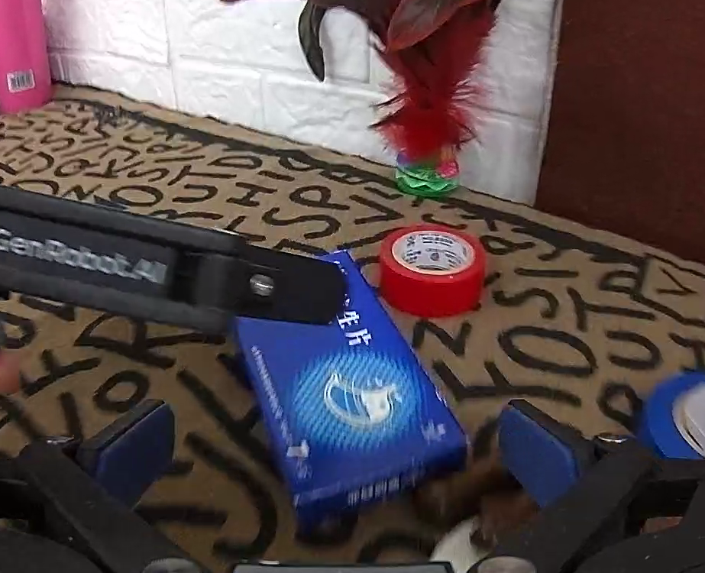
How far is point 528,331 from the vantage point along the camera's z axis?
0.759ft

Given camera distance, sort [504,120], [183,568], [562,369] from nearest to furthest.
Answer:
[183,568]
[562,369]
[504,120]

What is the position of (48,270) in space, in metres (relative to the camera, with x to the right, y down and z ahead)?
(-0.063, -0.003, 0.107)

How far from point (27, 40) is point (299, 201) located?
392 mm

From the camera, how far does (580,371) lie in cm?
21.0

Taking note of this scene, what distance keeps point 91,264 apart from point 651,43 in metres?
0.274

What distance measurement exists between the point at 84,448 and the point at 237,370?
0.129 meters

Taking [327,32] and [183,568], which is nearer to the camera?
[183,568]

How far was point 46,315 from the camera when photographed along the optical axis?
246mm

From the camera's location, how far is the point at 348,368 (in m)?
0.193

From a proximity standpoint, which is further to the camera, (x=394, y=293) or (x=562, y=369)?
(x=394, y=293)

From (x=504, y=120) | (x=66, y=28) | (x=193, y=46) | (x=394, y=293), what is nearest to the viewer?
(x=394, y=293)

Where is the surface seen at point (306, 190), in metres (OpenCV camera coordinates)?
(-0.027, -0.057, 0.335)

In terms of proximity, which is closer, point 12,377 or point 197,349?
point 12,377

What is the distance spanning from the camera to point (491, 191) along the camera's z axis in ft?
1.149

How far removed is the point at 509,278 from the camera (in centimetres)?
26.2

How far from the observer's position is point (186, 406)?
20.5 centimetres

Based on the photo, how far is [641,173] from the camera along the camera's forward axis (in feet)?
0.932

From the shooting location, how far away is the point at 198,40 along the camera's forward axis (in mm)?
427

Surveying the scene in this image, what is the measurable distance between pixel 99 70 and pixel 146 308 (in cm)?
50.4

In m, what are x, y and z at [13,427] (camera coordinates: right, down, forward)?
(-0.133, 0.057, 0.192)

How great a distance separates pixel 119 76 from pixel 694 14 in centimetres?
49.4

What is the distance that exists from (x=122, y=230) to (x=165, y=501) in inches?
4.09
